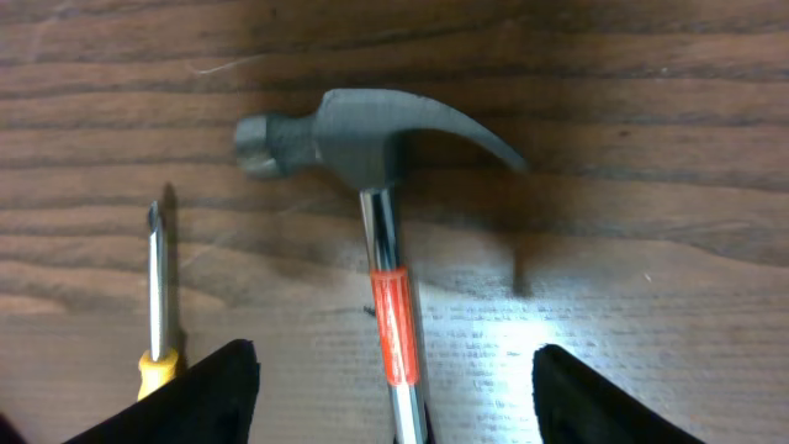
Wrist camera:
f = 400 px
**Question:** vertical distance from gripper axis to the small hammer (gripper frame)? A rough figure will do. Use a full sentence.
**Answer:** In the gripper's frame, the small hammer sits relative to its pointing line, up or down, at 2 in up.

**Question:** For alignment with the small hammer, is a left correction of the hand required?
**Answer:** yes

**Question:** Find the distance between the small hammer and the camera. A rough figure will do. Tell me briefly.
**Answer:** The scene depth at the small hammer is 4 in.

